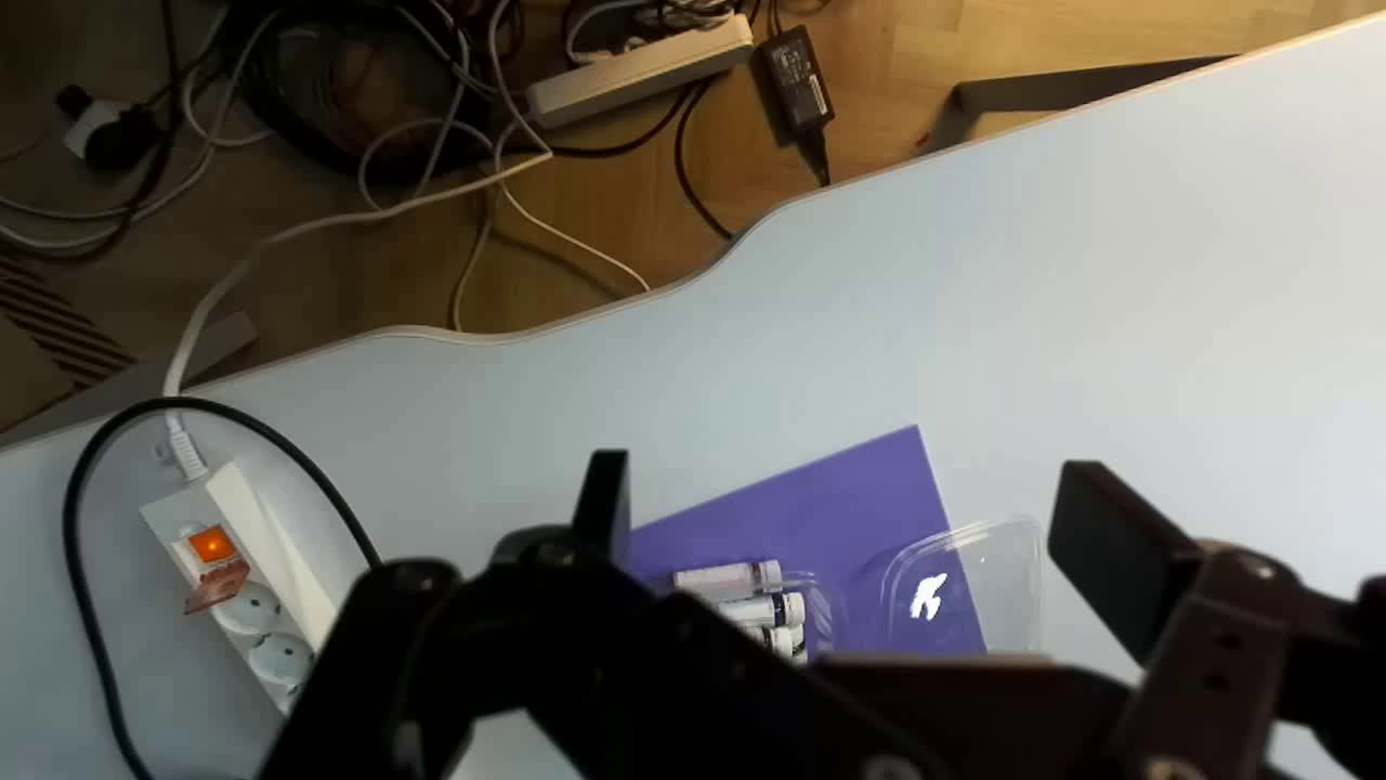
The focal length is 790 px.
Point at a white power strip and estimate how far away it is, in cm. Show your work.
Location: (690, 55)
Opposite edges: (531, 109), (752, 35)
Span in pixels = sqrt((752 - 531)**2 + (109 - 35)**2) = 233 px
Actual span ~ 31.0 cm
Distance from the camera = focal length * actual span / span in pixels = 790 * 31.0 / 233 = 105.1 cm
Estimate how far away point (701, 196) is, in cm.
117.2
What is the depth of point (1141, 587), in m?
0.130
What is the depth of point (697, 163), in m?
1.159
